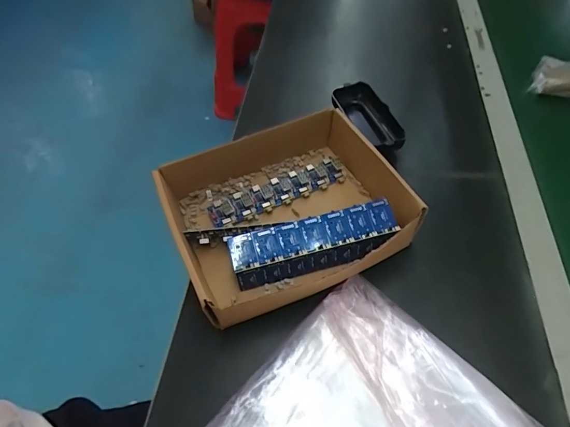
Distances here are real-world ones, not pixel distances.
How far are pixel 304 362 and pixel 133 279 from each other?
6.742 ft

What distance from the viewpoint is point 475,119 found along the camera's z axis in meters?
0.476

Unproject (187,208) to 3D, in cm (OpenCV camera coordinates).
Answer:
(-10.0, -0.6, 40.5)

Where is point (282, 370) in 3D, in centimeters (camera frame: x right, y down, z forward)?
(-0.2, 12.1, 30.3)

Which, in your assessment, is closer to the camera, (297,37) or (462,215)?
(462,215)

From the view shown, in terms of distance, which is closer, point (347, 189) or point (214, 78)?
point (347, 189)

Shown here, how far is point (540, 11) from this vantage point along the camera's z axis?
915mm

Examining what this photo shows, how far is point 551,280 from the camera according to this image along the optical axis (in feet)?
1.128

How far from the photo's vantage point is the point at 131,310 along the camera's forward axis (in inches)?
87.34

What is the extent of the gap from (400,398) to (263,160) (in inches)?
10.16

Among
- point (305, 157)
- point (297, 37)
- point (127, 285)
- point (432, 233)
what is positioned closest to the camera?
point (432, 233)

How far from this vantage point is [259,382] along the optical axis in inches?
11.75

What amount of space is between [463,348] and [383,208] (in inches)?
5.20

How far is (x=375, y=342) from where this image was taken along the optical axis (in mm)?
303

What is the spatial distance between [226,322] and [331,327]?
0.280 ft

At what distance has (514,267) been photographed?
1.168 ft

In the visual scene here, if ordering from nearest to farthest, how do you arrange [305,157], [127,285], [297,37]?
[305,157], [297,37], [127,285]

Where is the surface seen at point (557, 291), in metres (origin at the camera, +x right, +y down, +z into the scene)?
(0.234, 0.067, 0.337)

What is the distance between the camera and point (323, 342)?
31.5cm

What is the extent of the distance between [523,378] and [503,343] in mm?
28

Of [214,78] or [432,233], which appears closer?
[432,233]

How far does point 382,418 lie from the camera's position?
0.280 metres

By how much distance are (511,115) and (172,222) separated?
0.421 meters
